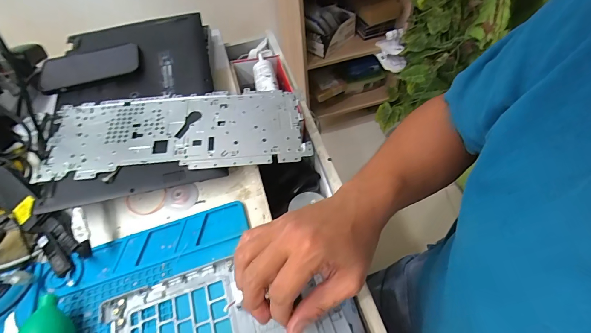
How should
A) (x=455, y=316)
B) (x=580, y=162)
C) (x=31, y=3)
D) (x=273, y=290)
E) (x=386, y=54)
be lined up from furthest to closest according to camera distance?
(x=386, y=54), (x=31, y=3), (x=455, y=316), (x=273, y=290), (x=580, y=162)

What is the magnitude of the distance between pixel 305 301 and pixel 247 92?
31.8 cm

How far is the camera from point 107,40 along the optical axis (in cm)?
55.5

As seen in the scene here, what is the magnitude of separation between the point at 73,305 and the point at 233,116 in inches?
11.44

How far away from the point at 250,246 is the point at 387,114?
1.120 metres

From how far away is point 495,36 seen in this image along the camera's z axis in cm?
81.5

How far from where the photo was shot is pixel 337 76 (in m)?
1.327

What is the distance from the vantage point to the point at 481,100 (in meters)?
0.332

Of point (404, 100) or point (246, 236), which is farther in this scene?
point (404, 100)

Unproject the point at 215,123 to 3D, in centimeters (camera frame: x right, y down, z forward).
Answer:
(-11.1, -6.0, 45.5)

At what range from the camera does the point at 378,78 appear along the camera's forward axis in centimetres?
141.1

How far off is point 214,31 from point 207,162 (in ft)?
1.224

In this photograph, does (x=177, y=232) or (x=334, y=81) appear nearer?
(x=177, y=232)

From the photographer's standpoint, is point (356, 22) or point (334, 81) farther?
point (334, 81)

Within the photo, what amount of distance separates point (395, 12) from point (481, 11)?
348 millimetres

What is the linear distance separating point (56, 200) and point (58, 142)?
9.7cm

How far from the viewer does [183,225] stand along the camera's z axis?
40.6cm

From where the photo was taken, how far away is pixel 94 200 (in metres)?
0.398

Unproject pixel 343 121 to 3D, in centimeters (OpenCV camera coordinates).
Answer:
(21.6, -19.9, 146.5)

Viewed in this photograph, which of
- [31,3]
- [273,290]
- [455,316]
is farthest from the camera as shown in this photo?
[31,3]

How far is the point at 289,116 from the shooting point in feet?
1.536

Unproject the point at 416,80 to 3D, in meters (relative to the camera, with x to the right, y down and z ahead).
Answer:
(0.325, -0.229, 0.881)

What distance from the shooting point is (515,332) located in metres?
0.245
